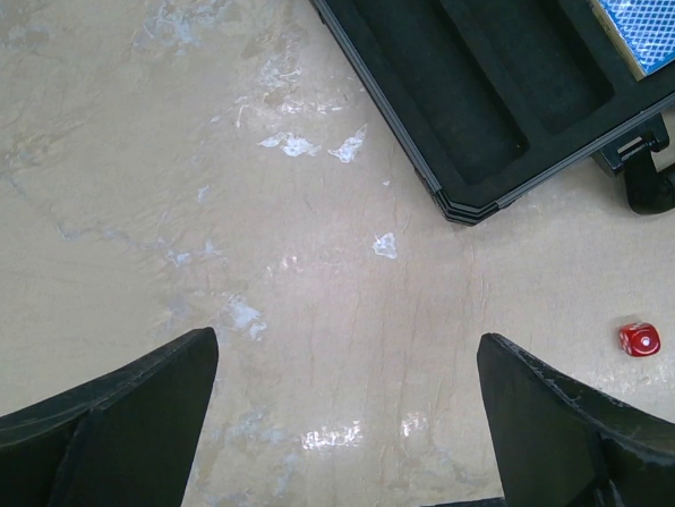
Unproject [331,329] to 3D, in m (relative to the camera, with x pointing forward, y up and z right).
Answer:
(0.336, -0.052, -0.004)

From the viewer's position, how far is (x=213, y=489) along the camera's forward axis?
1.163ft

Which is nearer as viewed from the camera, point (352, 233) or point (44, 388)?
point (352, 233)

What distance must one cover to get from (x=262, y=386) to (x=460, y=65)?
24.7cm

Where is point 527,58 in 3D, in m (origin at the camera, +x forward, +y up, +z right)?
(0.277, 0.113, 0.111)

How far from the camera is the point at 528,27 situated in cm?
27.5

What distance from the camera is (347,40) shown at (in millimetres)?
277

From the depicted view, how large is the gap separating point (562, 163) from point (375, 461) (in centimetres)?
22.7

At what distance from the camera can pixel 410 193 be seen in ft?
1.06

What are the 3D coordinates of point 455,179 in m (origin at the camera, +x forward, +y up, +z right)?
(0.268, 0.041, 0.066)

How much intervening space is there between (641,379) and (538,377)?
10.23 inches

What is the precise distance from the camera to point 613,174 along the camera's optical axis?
0.845ft

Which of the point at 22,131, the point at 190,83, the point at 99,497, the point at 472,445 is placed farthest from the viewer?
the point at 22,131

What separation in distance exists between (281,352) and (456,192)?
0.17m

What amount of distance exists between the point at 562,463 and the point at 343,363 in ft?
0.85

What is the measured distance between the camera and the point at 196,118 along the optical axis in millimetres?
349

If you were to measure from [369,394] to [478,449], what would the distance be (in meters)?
0.08

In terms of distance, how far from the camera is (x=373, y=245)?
32.9 centimetres

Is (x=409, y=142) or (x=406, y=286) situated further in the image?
(x=406, y=286)

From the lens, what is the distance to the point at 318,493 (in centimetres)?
34.1

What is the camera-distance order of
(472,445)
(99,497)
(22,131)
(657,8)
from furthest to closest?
(22,131) > (472,445) > (657,8) > (99,497)

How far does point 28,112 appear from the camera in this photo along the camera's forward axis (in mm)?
372
